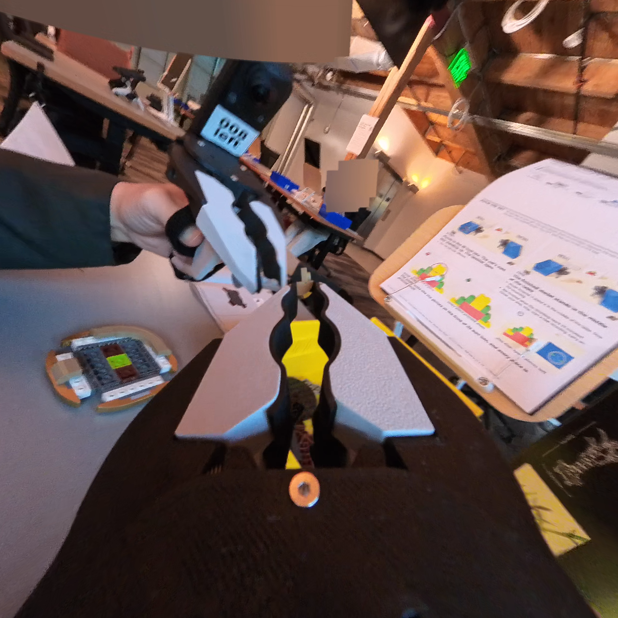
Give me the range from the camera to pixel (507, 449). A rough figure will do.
Its depth is about 207 centimetres.
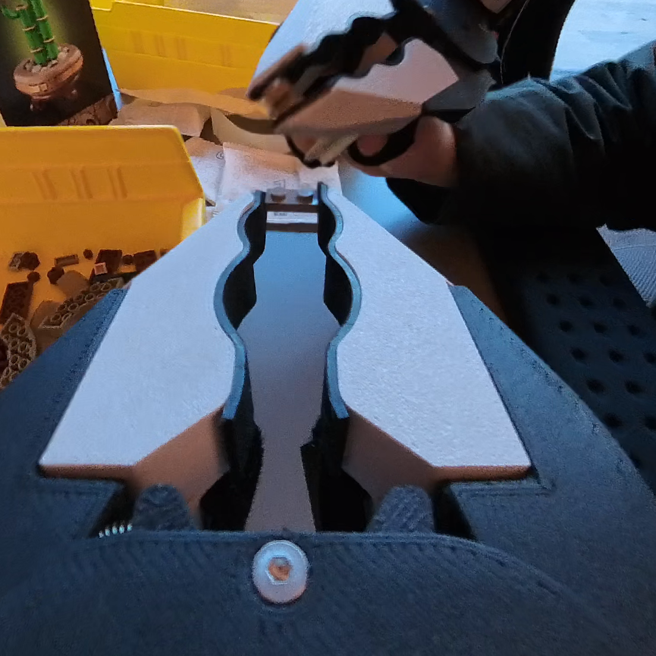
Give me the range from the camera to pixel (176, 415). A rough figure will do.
Its depth is about 7 centimetres.
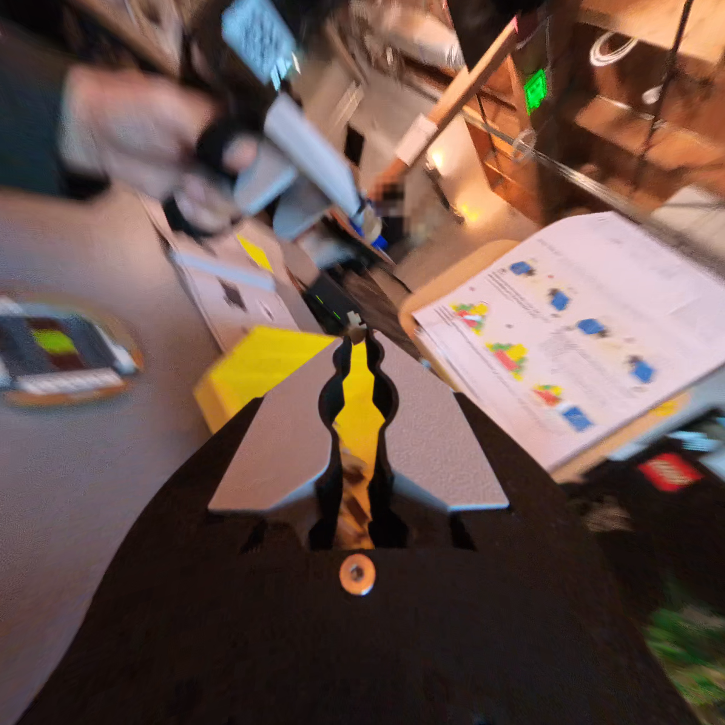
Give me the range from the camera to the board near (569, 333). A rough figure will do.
Its depth is about 42 centimetres.
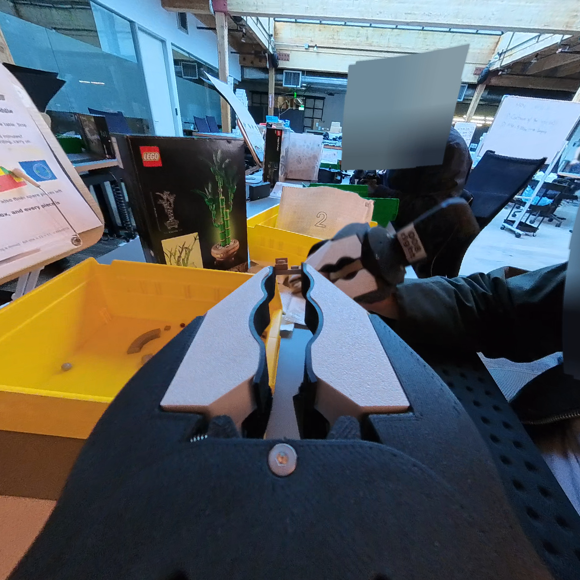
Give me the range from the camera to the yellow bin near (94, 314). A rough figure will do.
Its depth is about 37 centimetres.
